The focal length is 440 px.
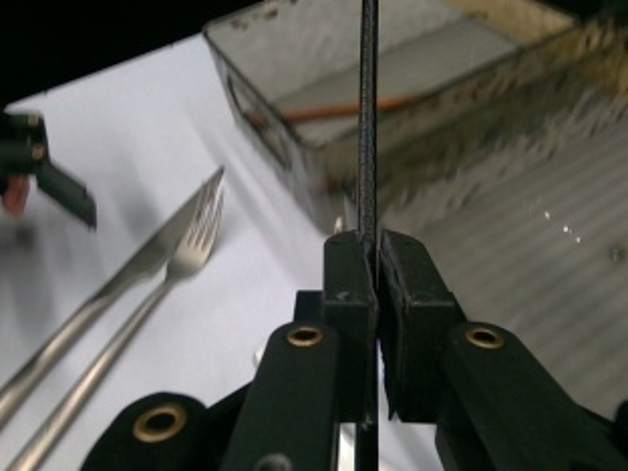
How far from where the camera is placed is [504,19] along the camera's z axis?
377mm

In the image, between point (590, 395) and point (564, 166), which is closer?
point (590, 395)

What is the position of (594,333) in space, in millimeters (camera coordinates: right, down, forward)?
(139, 48, 212)

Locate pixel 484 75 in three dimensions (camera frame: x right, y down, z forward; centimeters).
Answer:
(9.2, -8.6, 23.2)

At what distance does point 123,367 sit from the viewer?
0.784ft

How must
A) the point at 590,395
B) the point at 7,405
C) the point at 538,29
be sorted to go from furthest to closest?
the point at 538,29 → the point at 7,405 → the point at 590,395

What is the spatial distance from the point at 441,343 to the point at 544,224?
0.216 m

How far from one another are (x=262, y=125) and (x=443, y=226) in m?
0.134

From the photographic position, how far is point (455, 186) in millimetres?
252

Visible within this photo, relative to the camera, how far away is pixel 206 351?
0.780ft

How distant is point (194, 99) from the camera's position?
0.381m

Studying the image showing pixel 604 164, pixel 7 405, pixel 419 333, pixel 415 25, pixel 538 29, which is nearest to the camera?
pixel 419 333

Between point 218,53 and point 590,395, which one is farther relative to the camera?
point 218,53

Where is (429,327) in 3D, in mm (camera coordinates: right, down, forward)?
(19, 15, 73)

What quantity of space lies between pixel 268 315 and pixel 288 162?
0.088 metres

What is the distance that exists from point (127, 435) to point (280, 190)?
0.254 meters

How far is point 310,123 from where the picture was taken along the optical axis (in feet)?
1.105

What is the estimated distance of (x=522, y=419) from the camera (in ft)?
0.169

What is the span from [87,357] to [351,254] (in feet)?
0.697

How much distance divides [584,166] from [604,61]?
0.217ft

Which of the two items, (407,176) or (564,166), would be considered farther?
(564,166)

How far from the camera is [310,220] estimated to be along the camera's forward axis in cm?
27.8

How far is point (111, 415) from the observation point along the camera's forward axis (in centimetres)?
22.4
